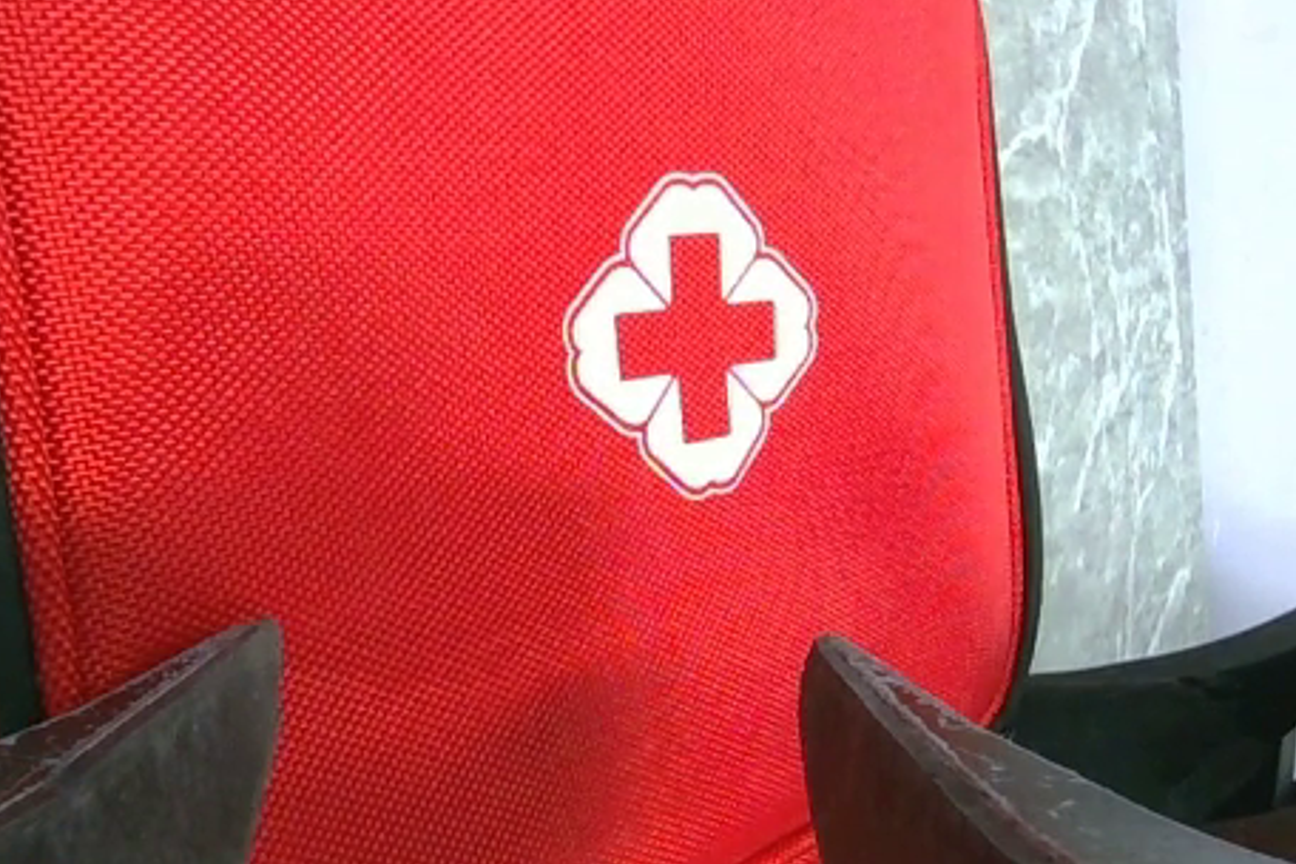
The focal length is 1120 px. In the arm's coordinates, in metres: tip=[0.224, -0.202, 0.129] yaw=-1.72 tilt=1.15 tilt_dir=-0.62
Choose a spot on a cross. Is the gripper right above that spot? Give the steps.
Cross: at (703, 333)
Spot straight below the gripper: (415, 643)
Error right in the picture ≈ 0.059 m
Error up in the picture ≈ 0.056 m
Picture right, in the arm's axes = (cos(yaw), sin(yaw)) = (cos(-1.72), sin(-1.72)) = (-0.149, -0.989)
Picture up, in the arm's axes = (-sin(yaw), cos(yaw)) = (0.989, -0.149)
Move = error right × picture right + error up × picture up = 0.059 × (-0.149, -0.989) + 0.056 × (0.989, -0.149) = (0.047, -0.067) m
Target = tip + move = (0.224, -0.202) + (0.047, -0.067) = (0.271, -0.269) m
Length of the move = √(0.047² + (-0.067)²) = 0.082 m
Lined up (within 0.02 m)? 0.082 ≥ 0.02, so no
